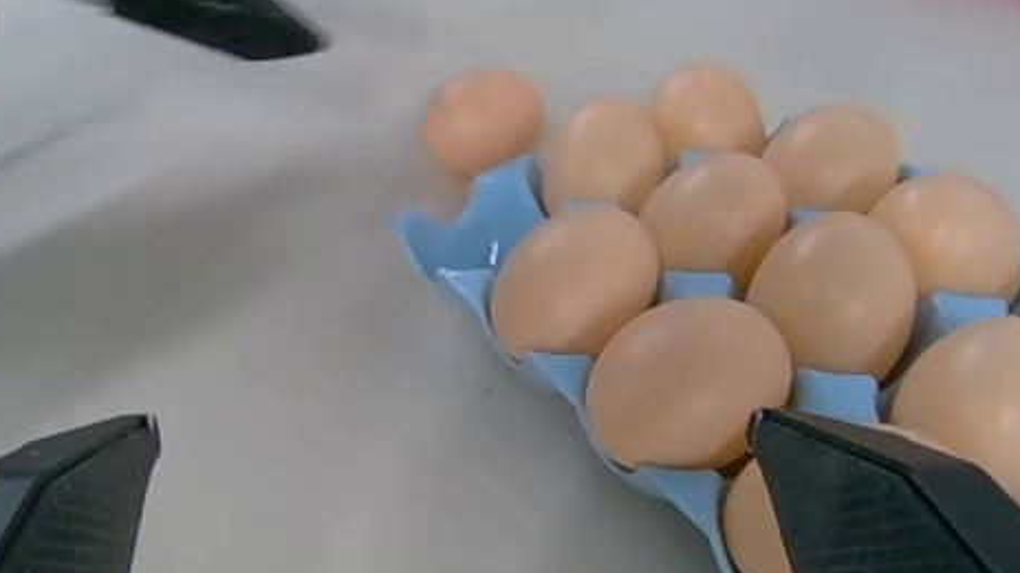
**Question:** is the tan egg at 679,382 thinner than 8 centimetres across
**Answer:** Yep.

